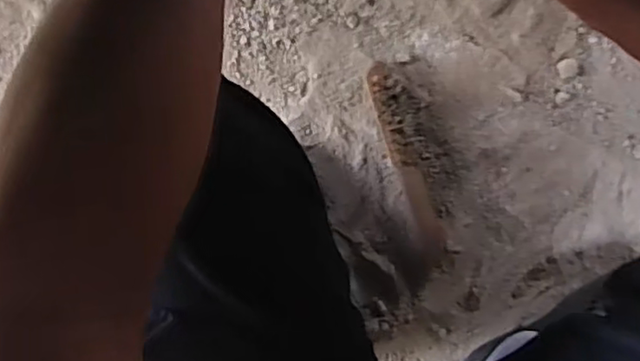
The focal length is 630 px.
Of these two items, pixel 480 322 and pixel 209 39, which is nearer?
pixel 209 39

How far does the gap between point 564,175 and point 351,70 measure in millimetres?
262

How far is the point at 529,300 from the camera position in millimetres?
736

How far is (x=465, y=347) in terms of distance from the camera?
0.748 metres

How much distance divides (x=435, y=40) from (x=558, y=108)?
153 millimetres

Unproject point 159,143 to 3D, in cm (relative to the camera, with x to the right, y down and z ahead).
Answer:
(-6.7, -1.5, 26.4)

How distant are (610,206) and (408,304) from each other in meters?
0.252

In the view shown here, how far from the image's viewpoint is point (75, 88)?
0.806ft

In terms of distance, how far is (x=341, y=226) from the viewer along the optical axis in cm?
74.8

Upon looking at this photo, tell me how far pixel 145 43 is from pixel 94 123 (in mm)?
43

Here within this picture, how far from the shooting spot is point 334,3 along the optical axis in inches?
27.78

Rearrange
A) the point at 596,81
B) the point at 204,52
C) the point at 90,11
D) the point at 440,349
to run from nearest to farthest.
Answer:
1. the point at 90,11
2. the point at 204,52
3. the point at 596,81
4. the point at 440,349

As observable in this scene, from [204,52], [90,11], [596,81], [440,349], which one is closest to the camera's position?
[90,11]

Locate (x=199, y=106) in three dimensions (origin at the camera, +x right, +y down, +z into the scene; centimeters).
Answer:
(-5.3, -3.3, 28.0)

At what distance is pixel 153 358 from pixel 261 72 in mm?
464

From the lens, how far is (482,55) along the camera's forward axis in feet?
2.272

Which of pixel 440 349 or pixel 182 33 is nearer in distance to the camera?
pixel 182 33

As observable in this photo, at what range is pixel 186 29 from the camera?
28.1cm

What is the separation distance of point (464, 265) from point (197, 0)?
0.535 metres

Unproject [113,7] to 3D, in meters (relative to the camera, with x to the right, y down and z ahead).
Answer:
(-0.086, -0.072, 0.261)

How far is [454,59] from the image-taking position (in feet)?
2.302

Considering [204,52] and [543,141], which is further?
[543,141]

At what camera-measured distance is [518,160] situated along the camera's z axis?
2.302ft
